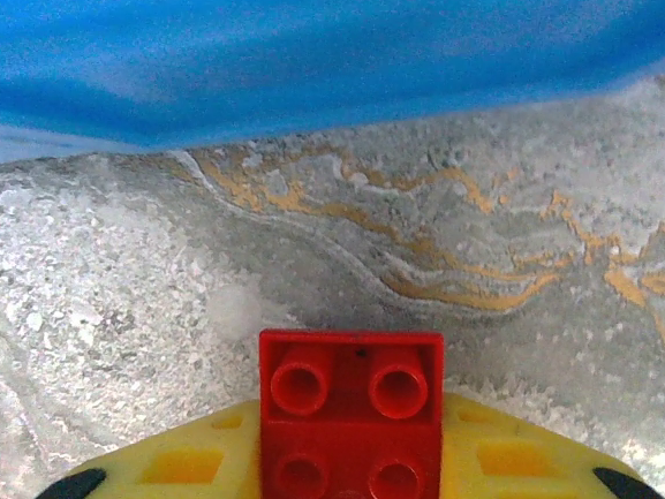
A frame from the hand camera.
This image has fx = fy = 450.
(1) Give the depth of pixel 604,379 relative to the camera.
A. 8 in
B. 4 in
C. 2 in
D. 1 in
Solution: B.
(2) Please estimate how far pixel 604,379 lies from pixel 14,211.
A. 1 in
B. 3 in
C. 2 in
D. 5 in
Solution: D.
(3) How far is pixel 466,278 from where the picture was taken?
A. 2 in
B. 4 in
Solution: B.
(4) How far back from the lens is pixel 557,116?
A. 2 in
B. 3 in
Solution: B.
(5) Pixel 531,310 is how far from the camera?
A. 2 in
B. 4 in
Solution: B.
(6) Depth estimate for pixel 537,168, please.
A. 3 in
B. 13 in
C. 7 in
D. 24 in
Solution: A.
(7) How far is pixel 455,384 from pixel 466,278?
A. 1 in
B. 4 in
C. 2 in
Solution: A.
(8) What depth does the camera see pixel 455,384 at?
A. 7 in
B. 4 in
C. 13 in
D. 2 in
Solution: B.
